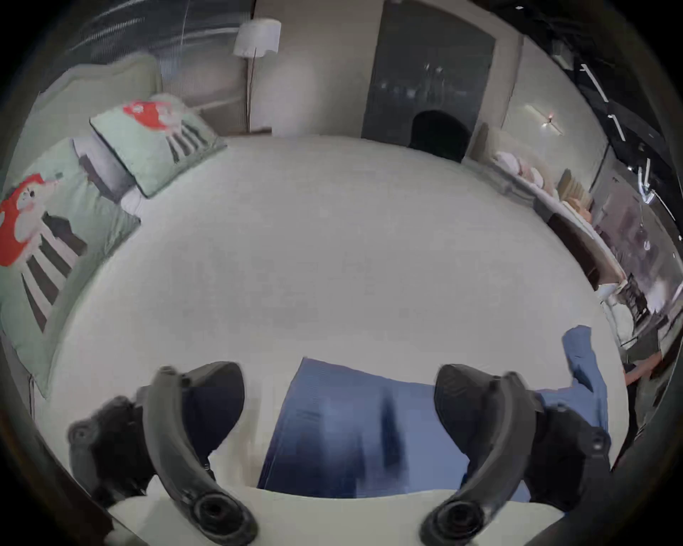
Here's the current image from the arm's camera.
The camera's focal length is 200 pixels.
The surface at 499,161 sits 1.771 meters from the camera.
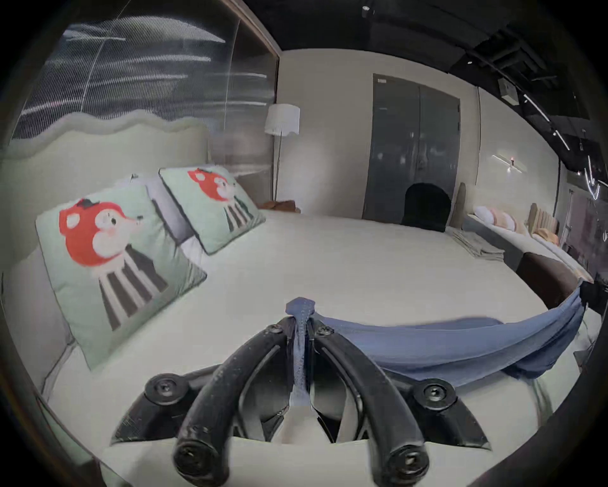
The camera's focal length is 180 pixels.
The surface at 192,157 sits 0.897 meters from the camera.
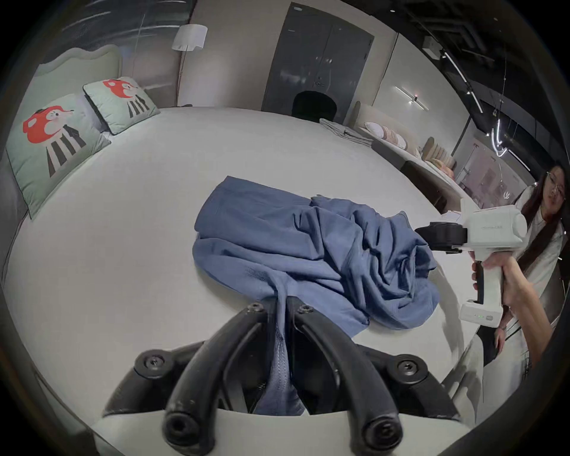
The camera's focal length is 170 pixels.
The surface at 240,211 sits 0.225 meters from the camera.
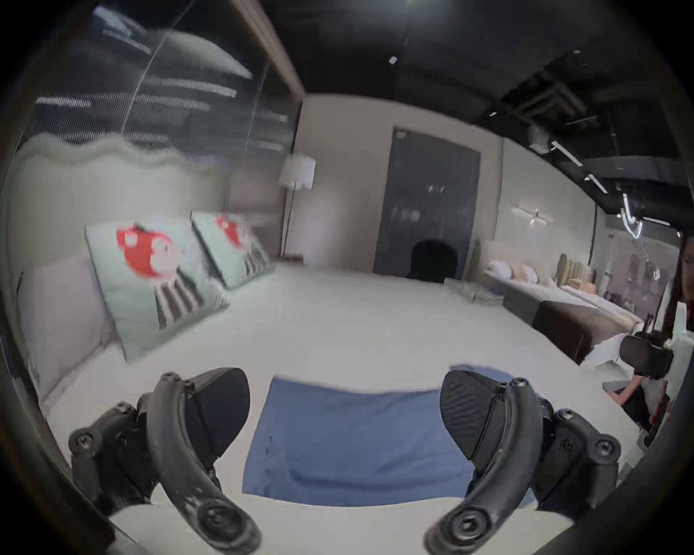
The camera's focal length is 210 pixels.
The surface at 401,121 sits 2.359 meters from the camera.
